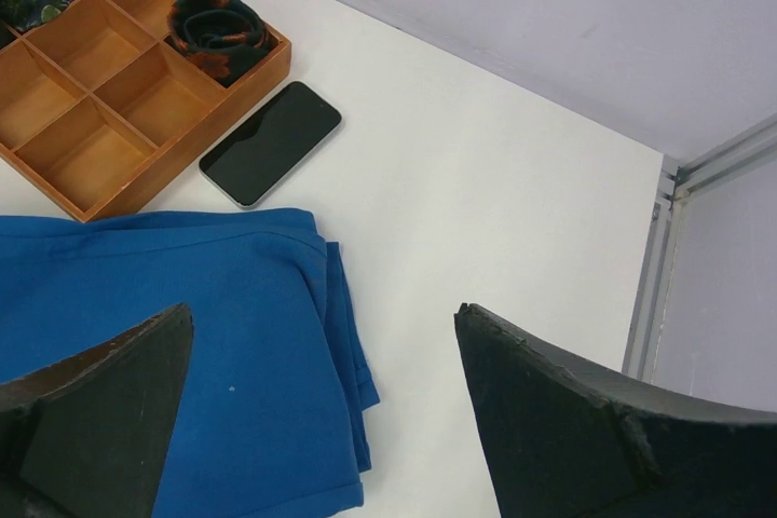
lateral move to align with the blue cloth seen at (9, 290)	left by 10 inches
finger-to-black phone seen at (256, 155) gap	13 inches
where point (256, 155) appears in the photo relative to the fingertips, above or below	above
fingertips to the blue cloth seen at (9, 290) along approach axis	5 inches
